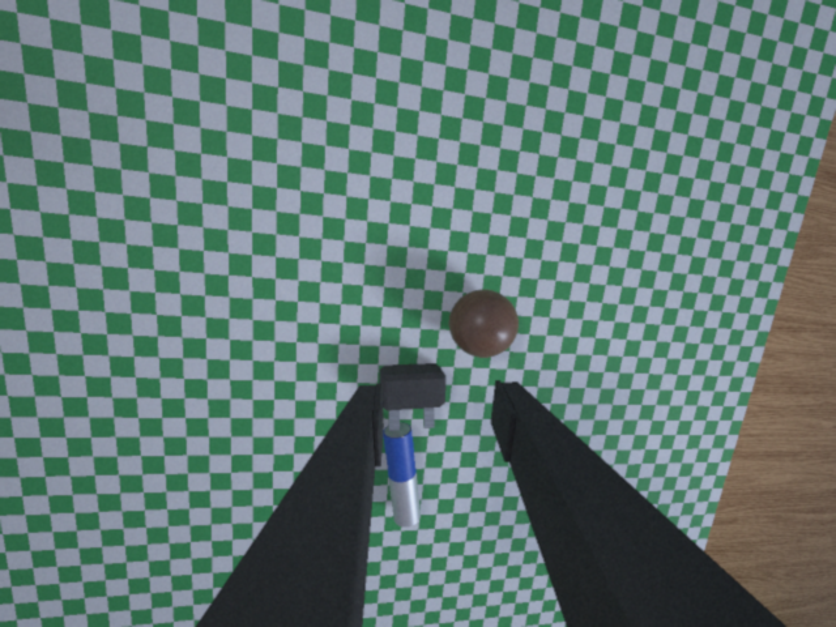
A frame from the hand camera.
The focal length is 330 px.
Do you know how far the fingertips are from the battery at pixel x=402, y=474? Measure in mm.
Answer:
130 mm
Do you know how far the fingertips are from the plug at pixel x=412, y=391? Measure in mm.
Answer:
94 mm
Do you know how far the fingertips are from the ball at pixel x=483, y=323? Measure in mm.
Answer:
81 mm
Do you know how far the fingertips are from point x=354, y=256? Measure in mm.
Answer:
119 mm
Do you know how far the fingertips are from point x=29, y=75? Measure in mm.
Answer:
239 mm
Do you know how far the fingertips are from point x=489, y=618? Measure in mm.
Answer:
278 mm
